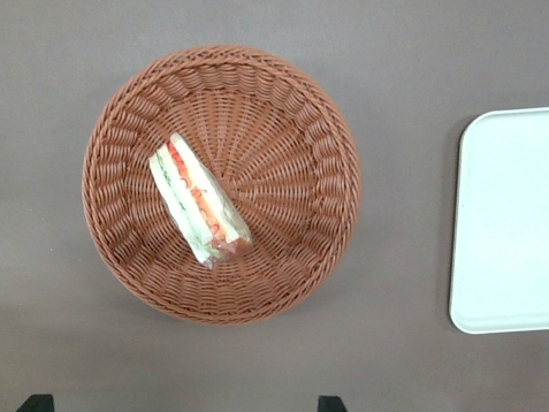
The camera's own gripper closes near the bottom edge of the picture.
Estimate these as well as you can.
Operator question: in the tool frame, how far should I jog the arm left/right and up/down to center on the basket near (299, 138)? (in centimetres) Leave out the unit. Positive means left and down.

-9.9, -12.9

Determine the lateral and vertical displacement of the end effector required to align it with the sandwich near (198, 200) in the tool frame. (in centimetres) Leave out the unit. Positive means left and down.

1.0, -6.3

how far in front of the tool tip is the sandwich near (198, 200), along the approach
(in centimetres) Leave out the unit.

27.9

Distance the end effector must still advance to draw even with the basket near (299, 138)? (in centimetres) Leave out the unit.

35.6

